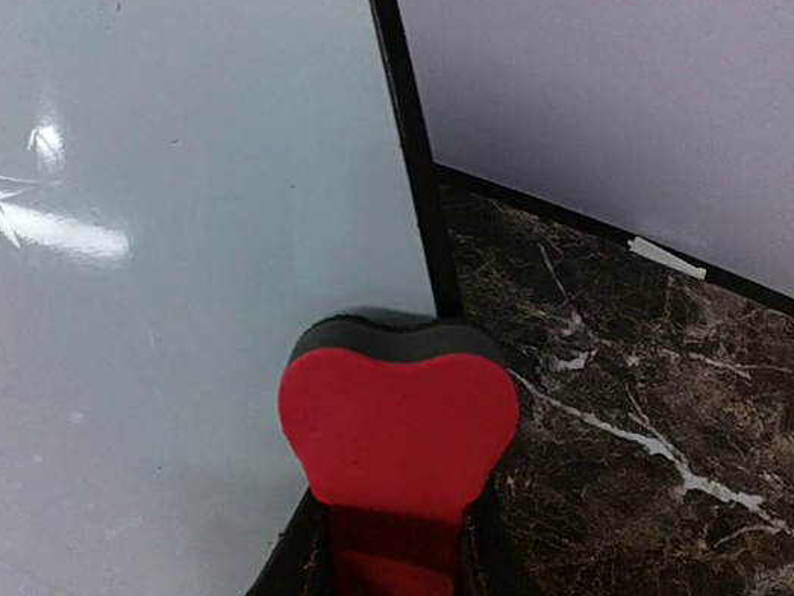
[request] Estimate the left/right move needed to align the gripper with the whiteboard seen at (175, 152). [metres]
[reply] left: 0.040 metres
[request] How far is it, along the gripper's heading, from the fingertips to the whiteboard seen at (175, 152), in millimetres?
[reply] 24 millimetres
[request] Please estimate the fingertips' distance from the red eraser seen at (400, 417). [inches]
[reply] 1.1 inches
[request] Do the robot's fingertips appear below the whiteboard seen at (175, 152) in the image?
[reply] yes
